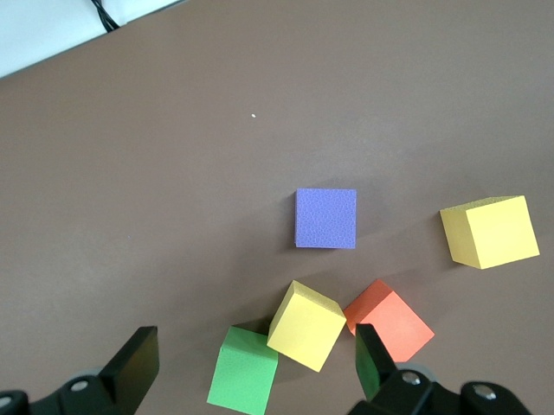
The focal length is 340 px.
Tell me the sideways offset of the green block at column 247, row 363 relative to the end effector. left by 0.8 in
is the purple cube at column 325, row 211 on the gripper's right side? yes
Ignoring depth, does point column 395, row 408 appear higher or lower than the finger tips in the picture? lower
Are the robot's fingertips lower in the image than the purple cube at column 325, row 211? yes
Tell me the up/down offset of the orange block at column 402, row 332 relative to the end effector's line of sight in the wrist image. down by 3.4 in
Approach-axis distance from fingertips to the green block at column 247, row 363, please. 6.5 in
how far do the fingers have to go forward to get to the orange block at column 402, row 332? 6.5 in
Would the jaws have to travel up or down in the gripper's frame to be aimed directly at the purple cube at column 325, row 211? up
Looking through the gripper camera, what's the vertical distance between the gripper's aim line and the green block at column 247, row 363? down by 4.7 in
